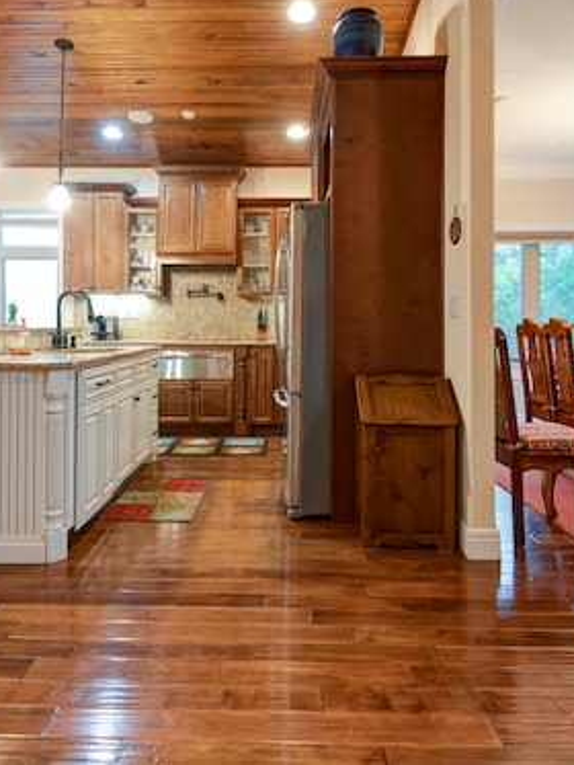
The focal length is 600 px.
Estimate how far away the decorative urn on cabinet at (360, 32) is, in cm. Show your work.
Endpoints: (332, 33), (383, 33)
True size ≈ 27.5 cm
Size in the image = 383 - 332 = 51 px
Depth = focal length × true size / size in the image = 600 × 27.5 / 51 = 323.5 cm
